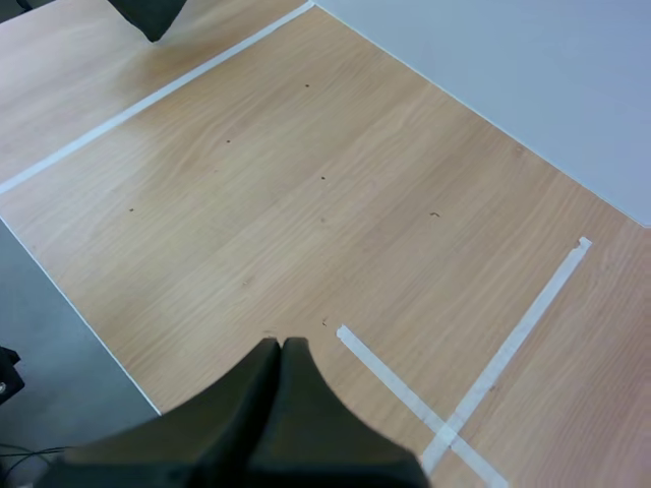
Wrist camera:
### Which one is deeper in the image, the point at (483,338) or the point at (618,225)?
point at (618,225)

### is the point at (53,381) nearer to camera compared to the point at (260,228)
no

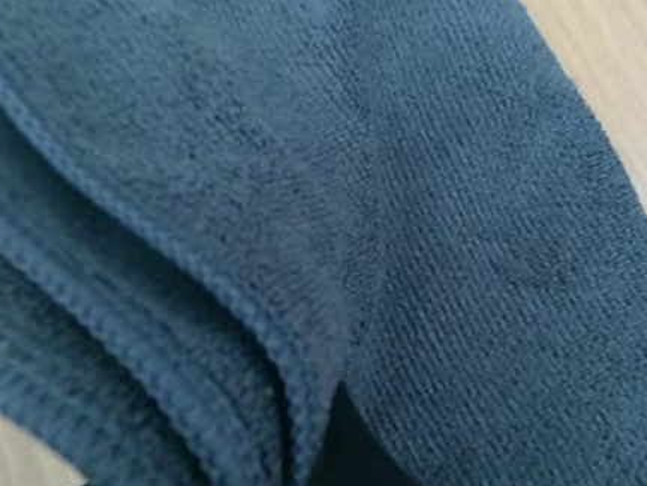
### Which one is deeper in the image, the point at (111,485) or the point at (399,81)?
point at (399,81)

